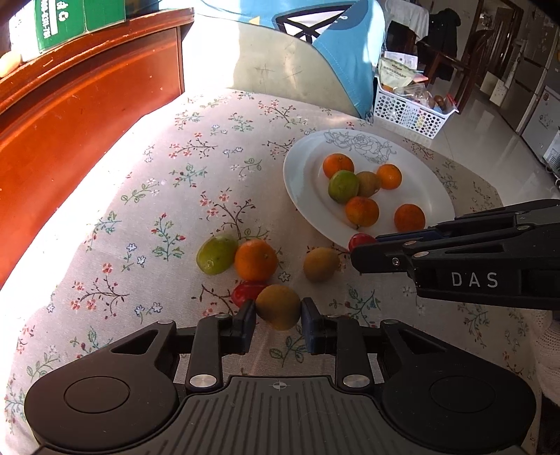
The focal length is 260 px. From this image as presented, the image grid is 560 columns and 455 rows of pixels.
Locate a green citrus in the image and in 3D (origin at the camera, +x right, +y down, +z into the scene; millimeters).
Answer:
[217, 254], at (-46, 9, 188)

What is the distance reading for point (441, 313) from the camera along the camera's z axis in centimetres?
19.5

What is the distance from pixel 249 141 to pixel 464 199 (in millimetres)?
302

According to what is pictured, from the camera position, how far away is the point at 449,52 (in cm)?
146.5

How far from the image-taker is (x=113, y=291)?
0.180 metres

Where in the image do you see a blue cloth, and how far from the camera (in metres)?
[350, 52], 0.285 metres

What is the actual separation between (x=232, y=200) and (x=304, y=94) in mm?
238

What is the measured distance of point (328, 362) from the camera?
0.551 feet

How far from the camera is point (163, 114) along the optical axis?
33.0 cm

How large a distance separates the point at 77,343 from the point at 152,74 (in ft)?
1.196

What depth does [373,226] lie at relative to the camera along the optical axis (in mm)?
238

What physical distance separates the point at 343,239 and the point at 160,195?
183 millimetres

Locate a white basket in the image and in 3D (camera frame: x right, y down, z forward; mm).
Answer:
(409, 112), at (607, -612, 1015)

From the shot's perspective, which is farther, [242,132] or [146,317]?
[242,132]

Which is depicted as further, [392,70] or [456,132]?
[456,132]

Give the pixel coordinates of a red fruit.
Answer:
[243,293]

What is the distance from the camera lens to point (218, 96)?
365 mm

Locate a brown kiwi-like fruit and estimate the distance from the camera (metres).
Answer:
(278,306), 0.140 metres

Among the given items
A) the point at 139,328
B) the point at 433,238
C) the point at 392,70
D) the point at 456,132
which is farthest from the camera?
the point at 456,132

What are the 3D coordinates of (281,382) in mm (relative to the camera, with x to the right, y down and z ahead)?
(0, 36, 61)

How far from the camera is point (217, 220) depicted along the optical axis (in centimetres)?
23.4

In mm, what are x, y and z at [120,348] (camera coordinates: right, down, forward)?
(-55, 37, 72)
